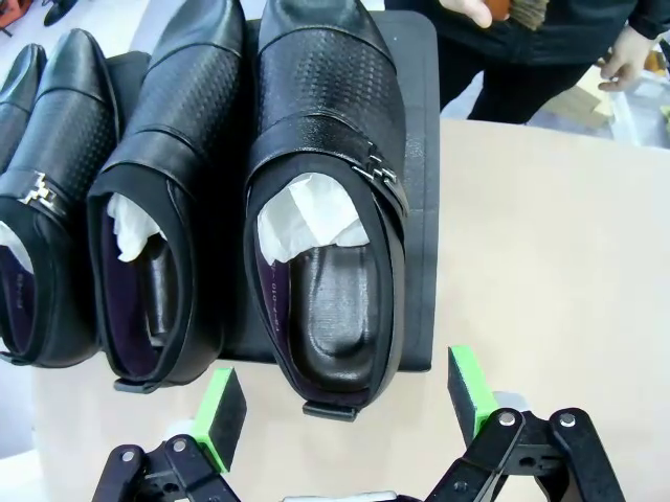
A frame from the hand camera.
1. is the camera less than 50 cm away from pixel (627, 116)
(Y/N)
N
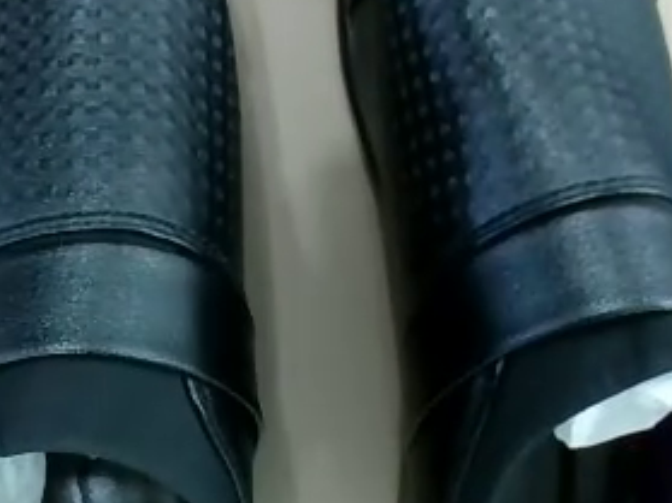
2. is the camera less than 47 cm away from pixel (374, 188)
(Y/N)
Y
